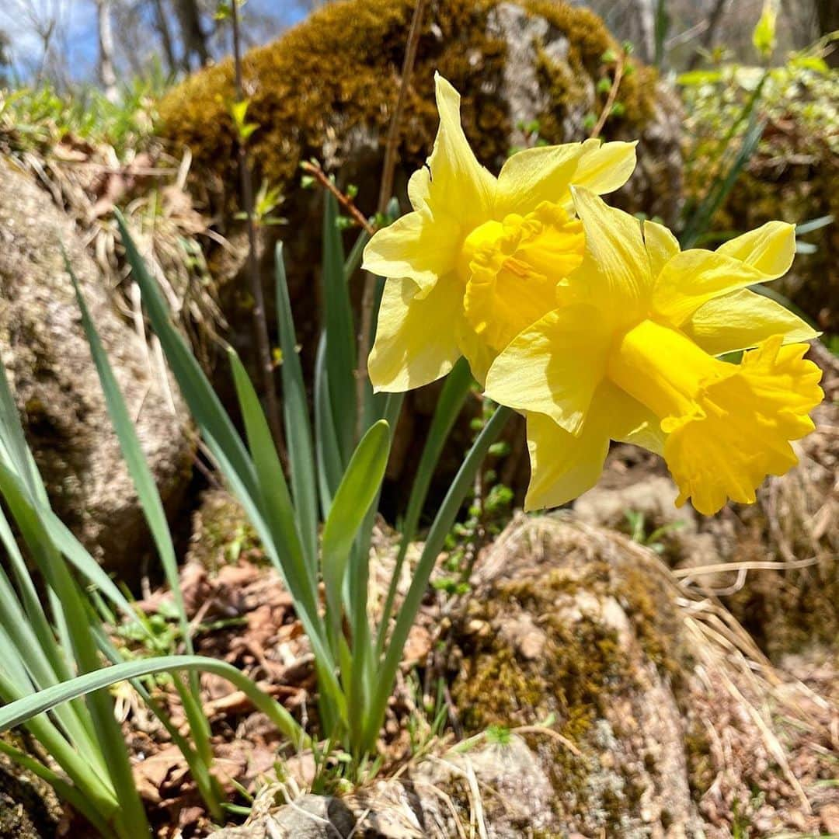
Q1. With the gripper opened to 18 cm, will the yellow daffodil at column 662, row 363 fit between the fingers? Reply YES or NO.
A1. YES

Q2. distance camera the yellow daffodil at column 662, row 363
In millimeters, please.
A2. Depth: 225 mm.

